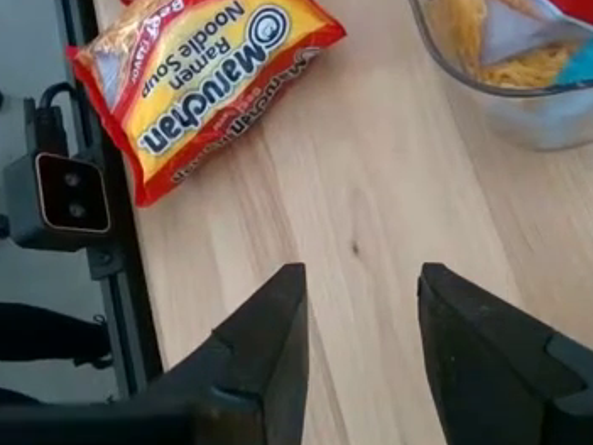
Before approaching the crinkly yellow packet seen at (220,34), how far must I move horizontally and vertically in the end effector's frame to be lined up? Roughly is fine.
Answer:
Shift 58 mm to the left and 36 mm up.
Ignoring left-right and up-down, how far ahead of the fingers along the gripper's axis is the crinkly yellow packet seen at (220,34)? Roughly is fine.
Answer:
Roughly 190 mm ahead of the tips.
